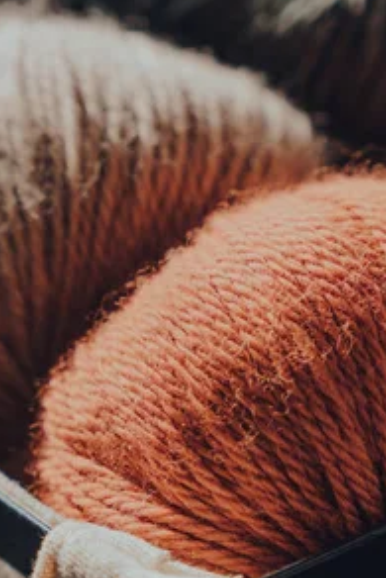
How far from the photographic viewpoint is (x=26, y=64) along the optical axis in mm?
285

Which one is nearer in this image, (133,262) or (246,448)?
(246,448)

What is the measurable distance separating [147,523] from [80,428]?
26 millimetres

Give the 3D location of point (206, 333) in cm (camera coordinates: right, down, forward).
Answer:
(0, 1, 23)

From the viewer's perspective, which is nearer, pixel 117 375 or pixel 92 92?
pixel 117 375

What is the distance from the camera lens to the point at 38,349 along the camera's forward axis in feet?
0.89

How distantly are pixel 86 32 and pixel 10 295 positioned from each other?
0.25 feet

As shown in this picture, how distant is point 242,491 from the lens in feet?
0.72

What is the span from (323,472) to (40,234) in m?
0.09

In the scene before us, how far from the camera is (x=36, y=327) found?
0.89 feet

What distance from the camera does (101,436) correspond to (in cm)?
23

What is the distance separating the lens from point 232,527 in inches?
8.8

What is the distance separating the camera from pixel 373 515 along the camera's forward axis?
0.73ft

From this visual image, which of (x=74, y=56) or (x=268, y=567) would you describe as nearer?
(x=268, y=567)

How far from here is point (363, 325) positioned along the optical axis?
22cm

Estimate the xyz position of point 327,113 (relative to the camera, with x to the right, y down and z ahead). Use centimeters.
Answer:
(4, -5, 33)

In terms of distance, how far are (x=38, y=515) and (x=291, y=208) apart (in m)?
0.08

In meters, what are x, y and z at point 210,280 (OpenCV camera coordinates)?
(0.00, 0.00, 0.23)

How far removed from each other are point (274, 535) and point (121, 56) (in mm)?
131

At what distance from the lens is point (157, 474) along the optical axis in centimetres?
22

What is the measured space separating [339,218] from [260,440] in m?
0.05
